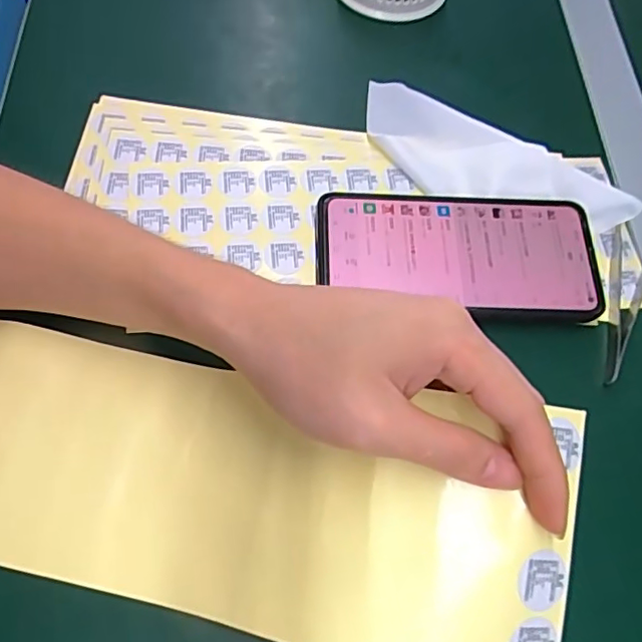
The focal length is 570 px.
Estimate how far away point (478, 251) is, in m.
0.322
